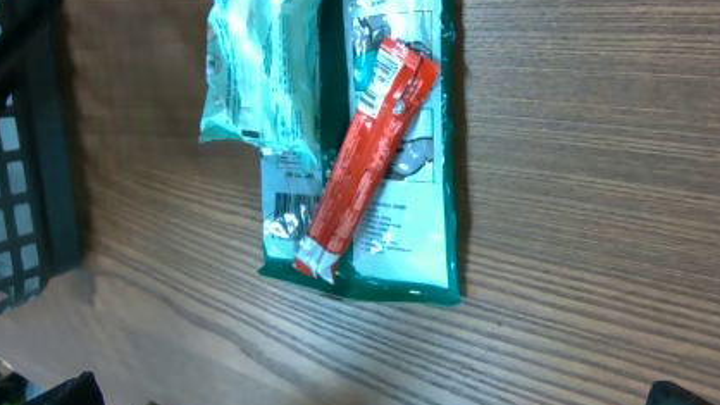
In the actual world, point (192,169) is how far from the green package at (422,247) (cm)? Answer: 19.9 centimeters
